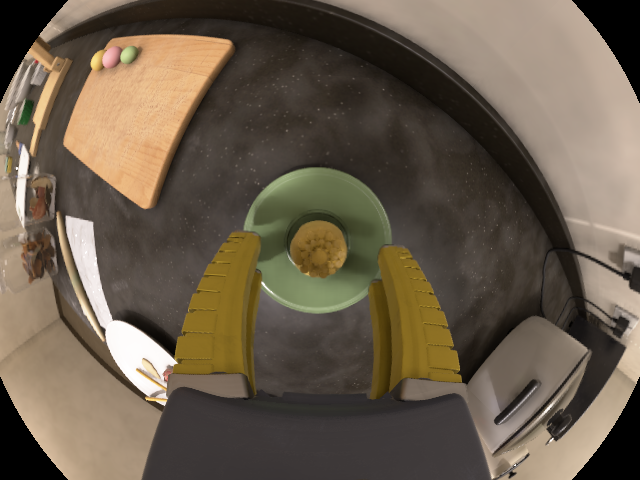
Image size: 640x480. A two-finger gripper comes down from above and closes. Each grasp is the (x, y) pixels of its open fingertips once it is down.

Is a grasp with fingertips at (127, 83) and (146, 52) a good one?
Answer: No

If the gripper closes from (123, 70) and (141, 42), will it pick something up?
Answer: Yes

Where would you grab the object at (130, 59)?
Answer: [[117, 67], [149, 45]]

